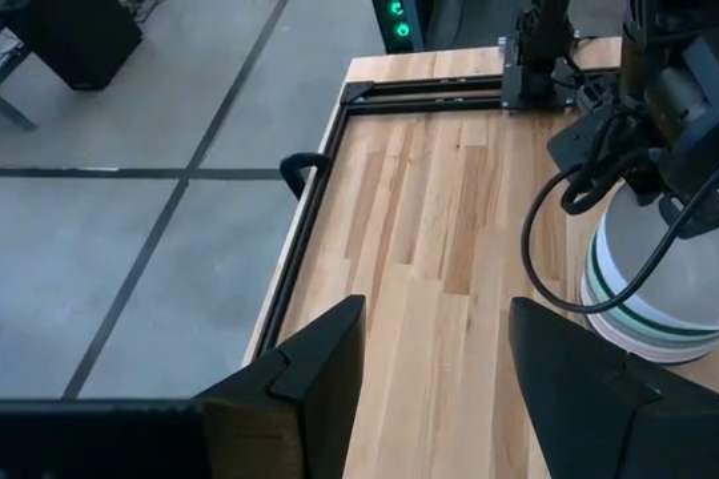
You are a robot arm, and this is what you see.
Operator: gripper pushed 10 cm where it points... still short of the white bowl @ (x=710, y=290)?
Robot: yes
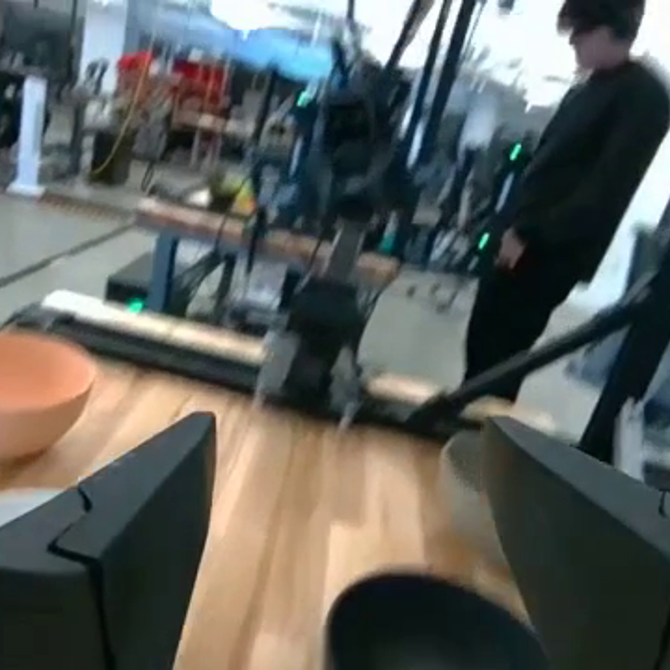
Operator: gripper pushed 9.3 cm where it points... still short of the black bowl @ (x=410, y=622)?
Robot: yes
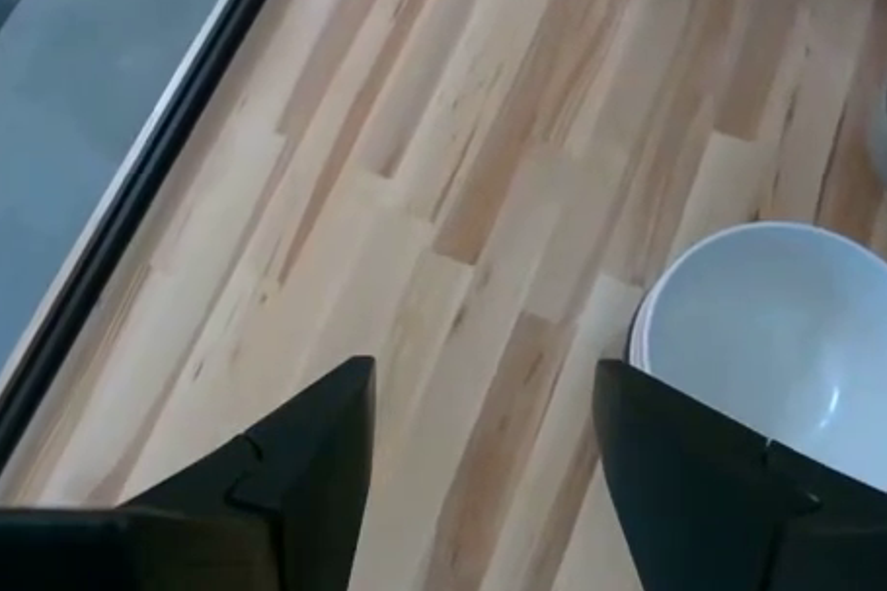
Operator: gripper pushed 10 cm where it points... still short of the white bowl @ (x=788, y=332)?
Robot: yes
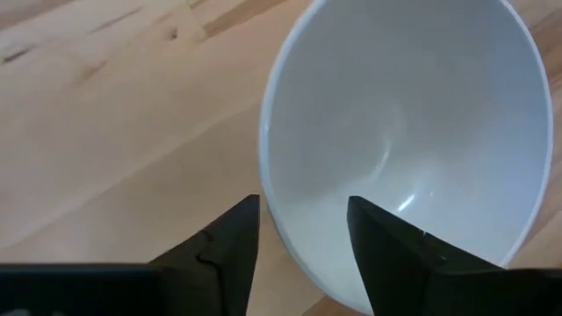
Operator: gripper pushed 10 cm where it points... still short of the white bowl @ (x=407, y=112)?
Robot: no
